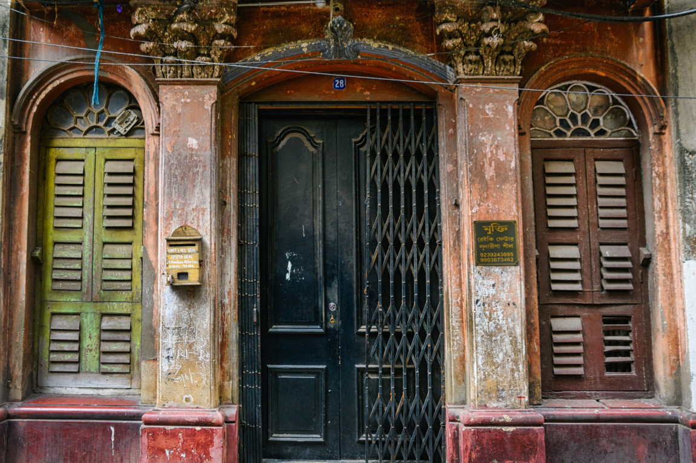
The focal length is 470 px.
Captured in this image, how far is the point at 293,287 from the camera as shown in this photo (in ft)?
15.9

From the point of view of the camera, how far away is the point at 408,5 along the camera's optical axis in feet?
15.3

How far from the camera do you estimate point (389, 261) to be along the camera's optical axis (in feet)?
15.5

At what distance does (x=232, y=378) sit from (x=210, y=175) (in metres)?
1.94

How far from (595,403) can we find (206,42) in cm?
510

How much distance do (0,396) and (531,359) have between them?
509 centimetres

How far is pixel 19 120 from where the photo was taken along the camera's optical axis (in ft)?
15.4

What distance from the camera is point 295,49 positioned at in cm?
458

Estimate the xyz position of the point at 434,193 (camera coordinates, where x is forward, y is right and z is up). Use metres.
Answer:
(4.82, 0.88, 0.39)

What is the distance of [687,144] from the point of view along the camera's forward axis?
4.58 meters

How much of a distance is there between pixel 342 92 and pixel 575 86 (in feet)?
8.01

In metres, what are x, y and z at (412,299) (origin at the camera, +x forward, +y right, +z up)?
(4.78, 0.65, -0.69)

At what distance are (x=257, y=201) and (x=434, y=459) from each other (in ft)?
10.1

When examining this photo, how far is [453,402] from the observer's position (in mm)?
4488

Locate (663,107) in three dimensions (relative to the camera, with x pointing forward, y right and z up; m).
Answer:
(4.71, 3.14, 1.24)

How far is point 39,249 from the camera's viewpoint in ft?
15.4

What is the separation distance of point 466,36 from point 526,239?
2.02 meters

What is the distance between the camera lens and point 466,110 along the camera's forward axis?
4.46m
